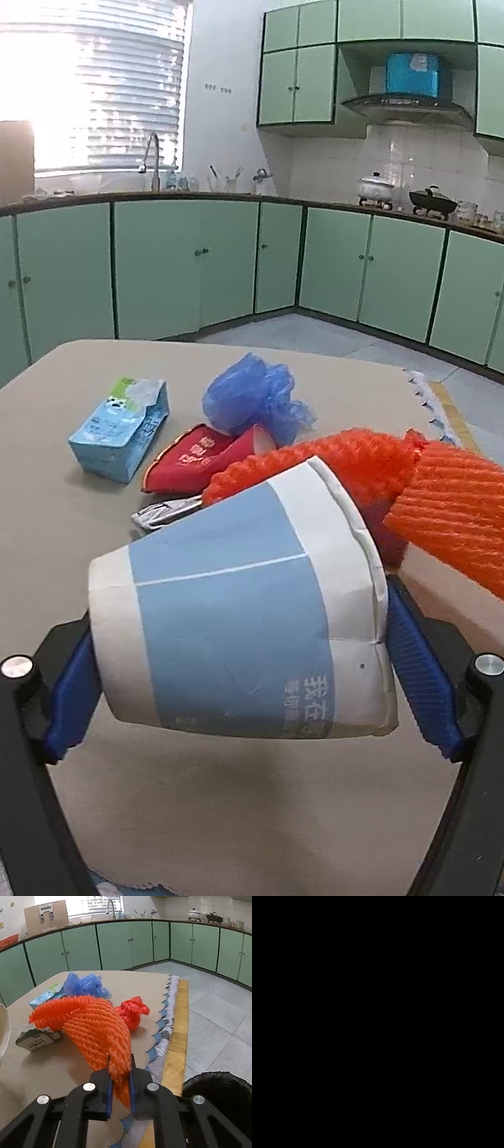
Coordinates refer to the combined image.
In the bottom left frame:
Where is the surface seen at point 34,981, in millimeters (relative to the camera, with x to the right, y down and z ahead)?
(-1026, -458, 1402)

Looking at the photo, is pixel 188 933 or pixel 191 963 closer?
pixel 188 933

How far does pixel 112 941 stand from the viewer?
1715 millimetres

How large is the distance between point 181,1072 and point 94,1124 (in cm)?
14.1

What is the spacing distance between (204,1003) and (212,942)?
3.664 feet

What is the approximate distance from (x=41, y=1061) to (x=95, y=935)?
174.8 cm

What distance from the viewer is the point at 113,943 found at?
5.709 feet

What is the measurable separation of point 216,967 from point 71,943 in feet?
6.443

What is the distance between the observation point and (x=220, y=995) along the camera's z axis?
1367 mm

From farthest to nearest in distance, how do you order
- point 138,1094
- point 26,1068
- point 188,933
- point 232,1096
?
point 188,933 > point 232,1096 > point 26,1068 > point 138,1094

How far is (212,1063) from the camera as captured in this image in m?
0.740

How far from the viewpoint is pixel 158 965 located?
2.248 meters

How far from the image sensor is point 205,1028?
0.987m

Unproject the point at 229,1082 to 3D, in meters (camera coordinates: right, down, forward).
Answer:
(0.322, 0.185, 0.353)

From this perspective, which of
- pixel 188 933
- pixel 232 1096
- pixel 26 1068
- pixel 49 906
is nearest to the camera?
pixel 26 1068

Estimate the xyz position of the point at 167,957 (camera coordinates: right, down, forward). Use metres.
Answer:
(0.726, -1.125, 2.393)

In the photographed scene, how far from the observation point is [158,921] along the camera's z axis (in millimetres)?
1924

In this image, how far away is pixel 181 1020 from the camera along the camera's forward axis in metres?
0.300

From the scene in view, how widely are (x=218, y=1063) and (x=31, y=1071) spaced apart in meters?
0.892

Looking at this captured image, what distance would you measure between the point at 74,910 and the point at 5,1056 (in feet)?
7.426

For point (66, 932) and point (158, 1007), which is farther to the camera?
point (66, 932)

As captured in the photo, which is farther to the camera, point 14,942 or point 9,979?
point 9,979

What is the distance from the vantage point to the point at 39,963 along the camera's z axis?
1.345 metres
